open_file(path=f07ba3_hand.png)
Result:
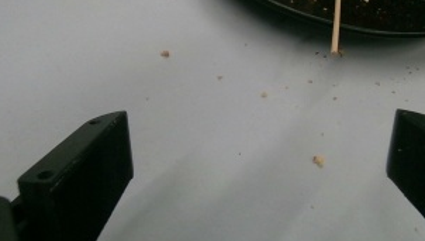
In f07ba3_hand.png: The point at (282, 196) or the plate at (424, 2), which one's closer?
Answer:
The closer one is the point at (282, 196).
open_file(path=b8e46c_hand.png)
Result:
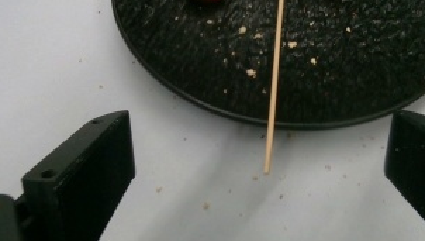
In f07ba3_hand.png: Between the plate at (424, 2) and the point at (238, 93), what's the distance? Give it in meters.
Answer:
That's roughly 0.134 metres.
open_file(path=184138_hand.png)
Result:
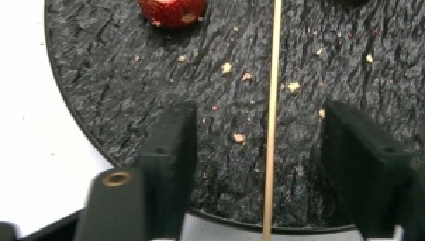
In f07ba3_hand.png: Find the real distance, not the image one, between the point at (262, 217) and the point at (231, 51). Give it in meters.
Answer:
Somewhere around 0.089 metres.
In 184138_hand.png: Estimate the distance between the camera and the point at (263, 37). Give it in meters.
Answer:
I'd say 0.135 metres.
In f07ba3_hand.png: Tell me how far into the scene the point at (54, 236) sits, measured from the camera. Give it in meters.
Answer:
Close to 0.063 metres.
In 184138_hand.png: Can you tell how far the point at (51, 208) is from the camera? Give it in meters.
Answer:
Maybe 0.136 metres.
